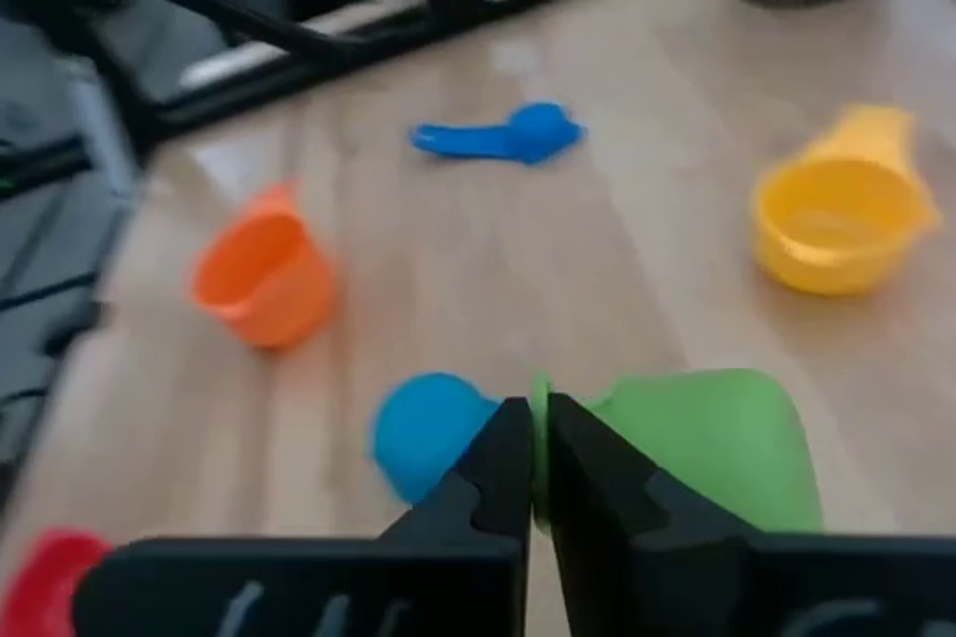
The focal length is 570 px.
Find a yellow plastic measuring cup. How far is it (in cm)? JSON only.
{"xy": [845, 202], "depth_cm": 29.9}
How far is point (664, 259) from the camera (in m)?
0.329
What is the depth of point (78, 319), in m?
0.449
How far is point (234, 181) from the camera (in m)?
0.531
